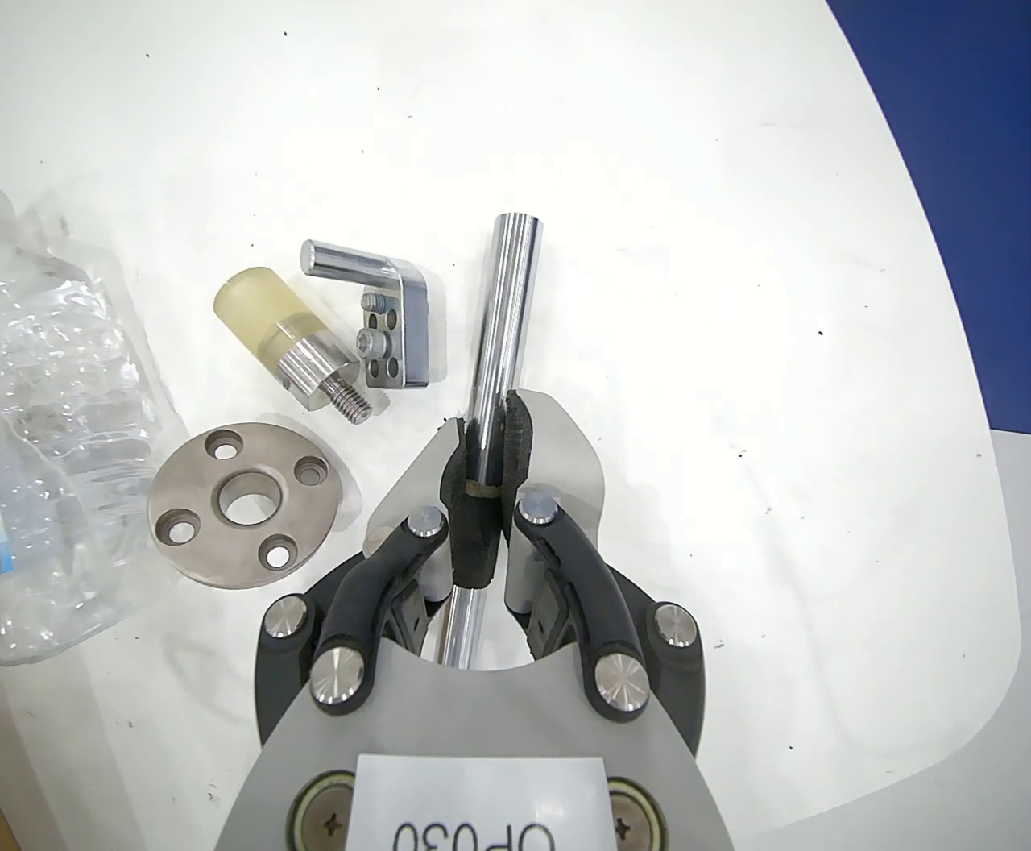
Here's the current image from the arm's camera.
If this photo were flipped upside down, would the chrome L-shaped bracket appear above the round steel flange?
no
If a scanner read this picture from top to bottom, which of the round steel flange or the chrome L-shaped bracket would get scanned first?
the chrome L-shaped bracket
